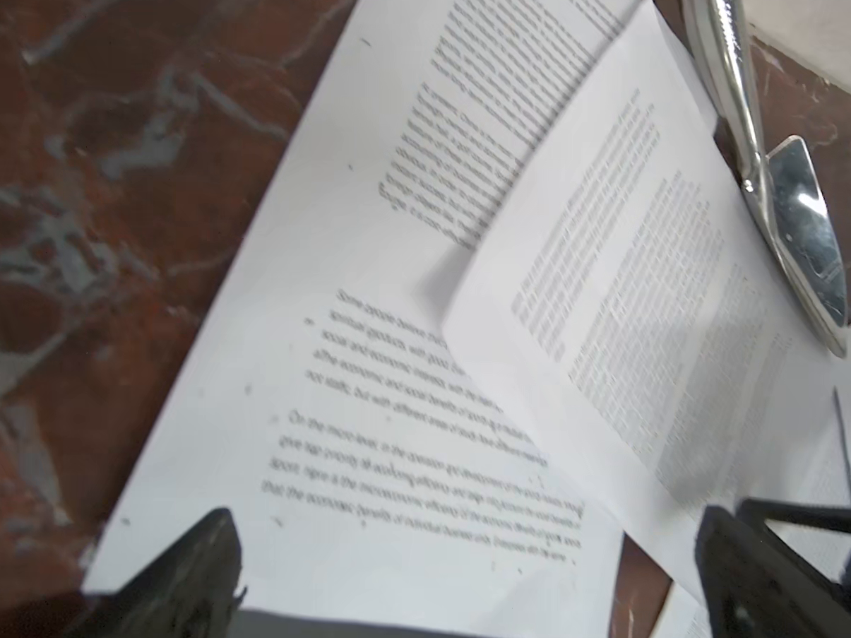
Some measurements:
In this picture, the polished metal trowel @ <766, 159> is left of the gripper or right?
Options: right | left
right
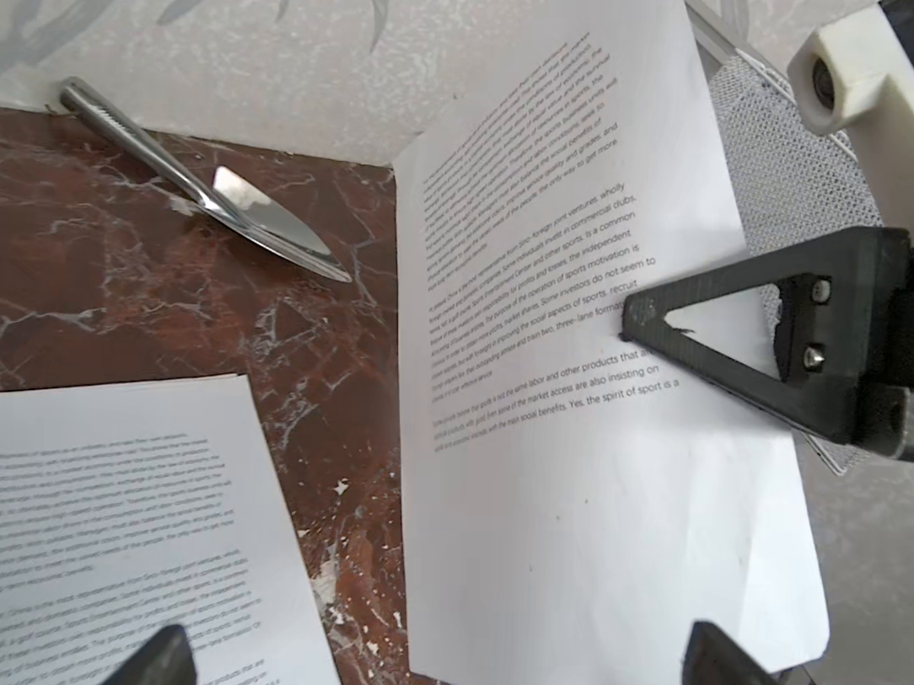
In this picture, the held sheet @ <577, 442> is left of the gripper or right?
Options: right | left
right
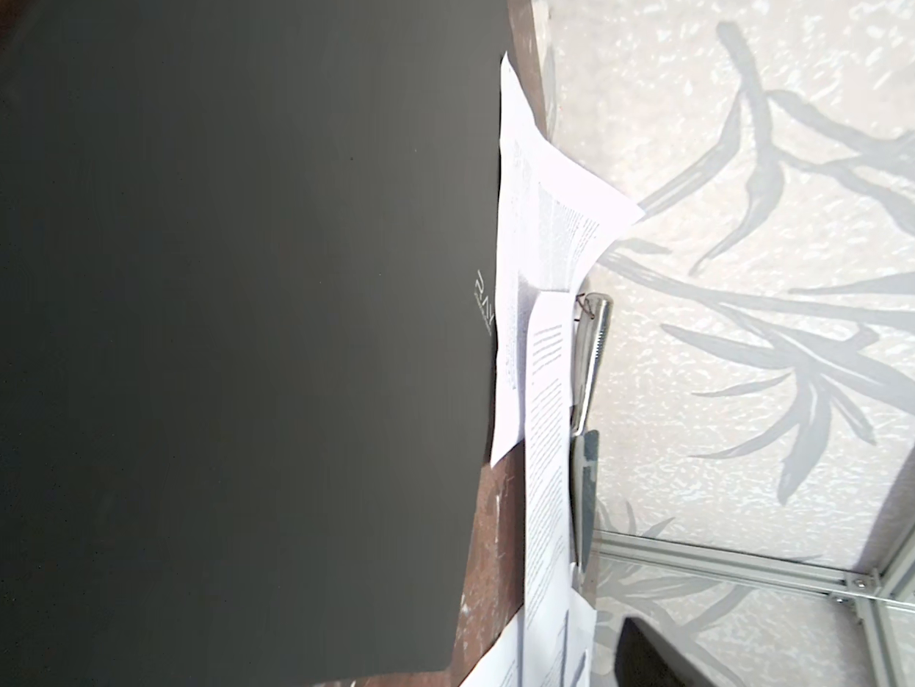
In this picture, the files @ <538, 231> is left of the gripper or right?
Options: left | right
right
